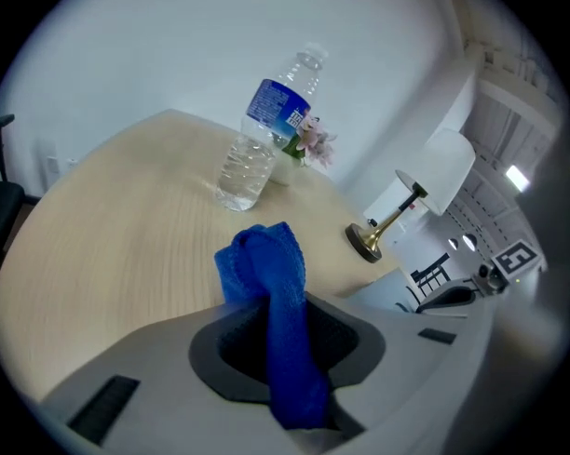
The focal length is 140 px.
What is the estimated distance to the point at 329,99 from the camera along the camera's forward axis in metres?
0.55

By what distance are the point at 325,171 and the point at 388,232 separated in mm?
1137

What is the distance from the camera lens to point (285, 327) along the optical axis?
0.08 metres

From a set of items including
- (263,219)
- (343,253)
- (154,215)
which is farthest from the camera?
(343,253)

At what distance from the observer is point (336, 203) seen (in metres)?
0.55

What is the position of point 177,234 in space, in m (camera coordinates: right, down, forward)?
(-0.110, 0.007, 0.123)

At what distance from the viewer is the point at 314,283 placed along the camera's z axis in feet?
0.60

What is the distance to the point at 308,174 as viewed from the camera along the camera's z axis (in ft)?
2.10

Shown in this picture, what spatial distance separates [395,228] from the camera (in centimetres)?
136.5

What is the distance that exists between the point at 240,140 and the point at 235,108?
532 mm

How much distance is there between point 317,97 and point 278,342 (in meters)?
0.86

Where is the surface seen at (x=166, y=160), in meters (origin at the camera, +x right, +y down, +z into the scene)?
(-0.199, -0.113, 0.179)

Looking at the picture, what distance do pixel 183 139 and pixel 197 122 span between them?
22.9 centimetres

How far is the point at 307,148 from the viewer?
0.28 m

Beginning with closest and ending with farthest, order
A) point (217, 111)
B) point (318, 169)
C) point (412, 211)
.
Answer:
point (217, 111) → point (318, 169) → point (412, 211)

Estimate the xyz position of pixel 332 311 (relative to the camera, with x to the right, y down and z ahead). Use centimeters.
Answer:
(2.7, 4.7, 7.0)

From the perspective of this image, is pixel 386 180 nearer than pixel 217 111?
No

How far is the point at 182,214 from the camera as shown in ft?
0.46

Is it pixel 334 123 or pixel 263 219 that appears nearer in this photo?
pixel 263 219

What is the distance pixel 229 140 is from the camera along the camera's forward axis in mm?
405

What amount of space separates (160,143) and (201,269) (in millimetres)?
280

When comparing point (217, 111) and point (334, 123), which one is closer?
point (217, 111)
